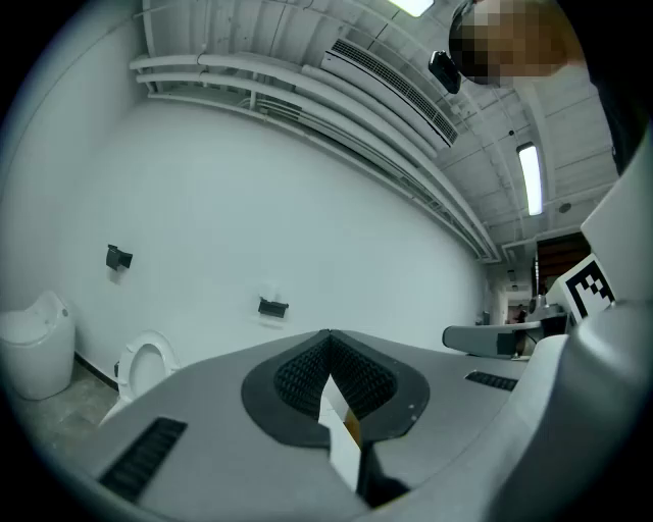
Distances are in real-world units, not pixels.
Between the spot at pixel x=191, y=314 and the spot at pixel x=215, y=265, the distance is 358 millimetres.
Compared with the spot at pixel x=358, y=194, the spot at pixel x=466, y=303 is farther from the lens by 758 millimetres.
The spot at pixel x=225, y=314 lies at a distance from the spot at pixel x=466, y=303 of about 3479 millimetres.
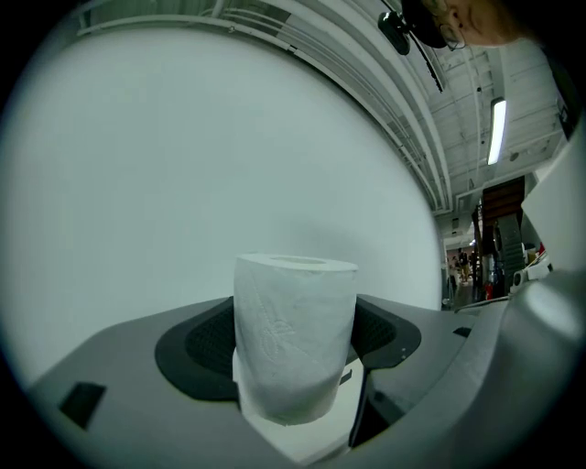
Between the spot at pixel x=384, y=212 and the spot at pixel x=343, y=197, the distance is 330 millimetres.
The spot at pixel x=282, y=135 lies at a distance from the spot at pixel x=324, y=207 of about 250 millimetres.
